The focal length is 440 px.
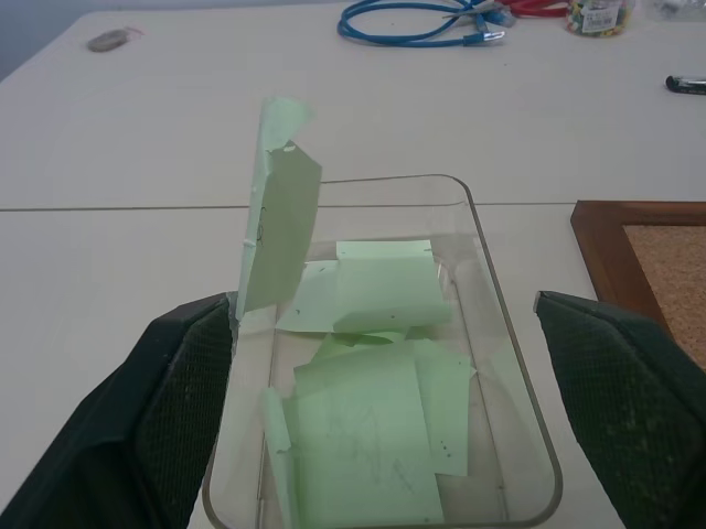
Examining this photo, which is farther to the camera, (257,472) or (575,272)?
(575,272)

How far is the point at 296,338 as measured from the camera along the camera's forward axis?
0.688 feet

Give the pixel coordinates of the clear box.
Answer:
(520,374)

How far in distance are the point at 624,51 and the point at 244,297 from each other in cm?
50.1

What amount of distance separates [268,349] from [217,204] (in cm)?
13.4

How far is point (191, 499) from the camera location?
0.071 meters

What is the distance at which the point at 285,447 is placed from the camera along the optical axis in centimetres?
16.8

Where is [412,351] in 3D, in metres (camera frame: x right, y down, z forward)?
(0.027, 0.040, 0.202)

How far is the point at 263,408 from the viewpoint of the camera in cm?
18.5

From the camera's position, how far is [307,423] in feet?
0.590

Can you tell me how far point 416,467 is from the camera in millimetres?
168

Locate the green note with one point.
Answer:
[277,209]

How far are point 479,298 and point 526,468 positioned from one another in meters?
0.088

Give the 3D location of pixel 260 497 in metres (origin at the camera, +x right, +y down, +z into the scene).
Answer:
(-0.035, 0.090, 0.165)

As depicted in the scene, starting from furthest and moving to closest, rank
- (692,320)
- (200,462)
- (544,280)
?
(544,280), (692,320), (200,462)

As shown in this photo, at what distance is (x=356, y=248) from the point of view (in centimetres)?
23.9

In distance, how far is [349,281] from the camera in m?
0.219

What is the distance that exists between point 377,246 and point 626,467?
0.179 m

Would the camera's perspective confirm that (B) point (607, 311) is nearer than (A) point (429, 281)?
Yes
